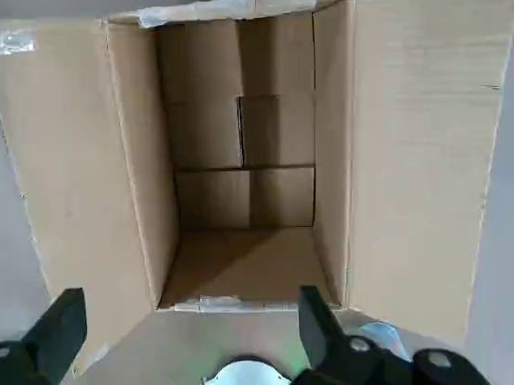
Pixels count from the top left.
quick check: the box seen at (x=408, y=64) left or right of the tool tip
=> Right
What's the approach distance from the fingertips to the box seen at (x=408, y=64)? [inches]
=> 6.3 inches
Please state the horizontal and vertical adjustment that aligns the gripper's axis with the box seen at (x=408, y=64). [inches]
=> 6.7 inches right and 4.7 inches up
